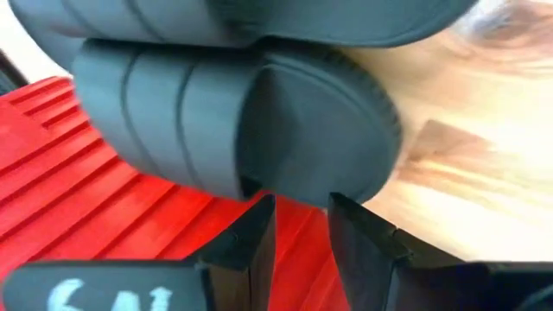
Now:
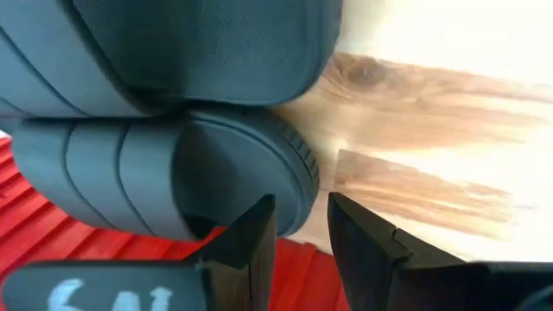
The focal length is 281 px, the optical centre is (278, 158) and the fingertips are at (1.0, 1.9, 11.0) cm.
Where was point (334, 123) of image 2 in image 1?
[433, 86]
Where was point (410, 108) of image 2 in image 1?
[547, 74]
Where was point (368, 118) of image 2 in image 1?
[482, 83]
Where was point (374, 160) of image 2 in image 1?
[470, 136]
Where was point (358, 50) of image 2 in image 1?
out of view
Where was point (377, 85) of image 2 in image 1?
[511, 40]
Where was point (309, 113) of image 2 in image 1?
[404, 71]
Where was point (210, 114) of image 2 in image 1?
[290, 58]
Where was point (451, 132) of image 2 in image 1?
out of view
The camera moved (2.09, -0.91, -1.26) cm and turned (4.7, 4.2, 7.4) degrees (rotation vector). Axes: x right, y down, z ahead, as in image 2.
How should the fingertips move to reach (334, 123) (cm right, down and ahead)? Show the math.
Match in image 1: (433, 86)
Lens distortion: small
Corrected for the turn = (433, 86) rotated by (-4.7, -4.2, -7.4) degrees = (396, 95)
Disparity in x = 396 − 334 = 62 px
Pixels from centre = 396 − 278 = 118 px
Depth = (focal length × move right − pixels from centre × move ahead) ÷ disparity = (281 × 2.09 − 118 × (-1.26)) ÷ 62 = (587.29 − (-148.68)) ÷ 62 = 735.97 ÷ 62 = 11.9 cm
Right of the camera = (x − centre x) × depth ÷ focal length = (334 − 278) × 11.9 ÷ 281 = 2.4 cm
Down from the camera = (y − centre y) × depth ÷ focal length = (123 − 158) × 11.9 ÷ 281 = -1.5 cm
From the fingertips = (right, down, depth) − fingertips = (2.4, -1.5, 11.9) − (1.0, 1.9, 11.0) = (1.4, -3.4, 0.9) cm
Between the fingers? no
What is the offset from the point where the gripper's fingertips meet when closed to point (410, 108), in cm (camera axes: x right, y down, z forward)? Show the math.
Match in image 1: (547, 74)
Lens distortion: small
Corrected for the turn = (547, 74) rotated by (-4.7, -4.2, -7.4) degrees = (494, 73)
Disparity in x = 494 − 410 = 84 px
Pixels from centre = 494 − 278 = 216 px
Depth = (focal length × move right − pixels from centre × move ahead) ÷ disparity = (281 × 2.09 − 216 × (-1.26)) ÷ 84 = (587.29 − (-272.16)) ÷ 84 = 859.45 ÷ 84 = 10.2 cm
Right of the camera = (x − centre x) × depth ÷ focal length = (410 − 278) × 10.2 ÷ 281 = 4.8 cm
Down from the camera = (y − centre y) × depth ÷ focal length = (108 − 158) × 10.2 ÷ 281 = -1.8 cm
From the fingertips = (right, down, depth) − fingertips = (4.8, -1.8, 10.2) − (1.0, 1.9, 11.0) = (3.8, -3.7, -0.8) cm
Between the fingers? no
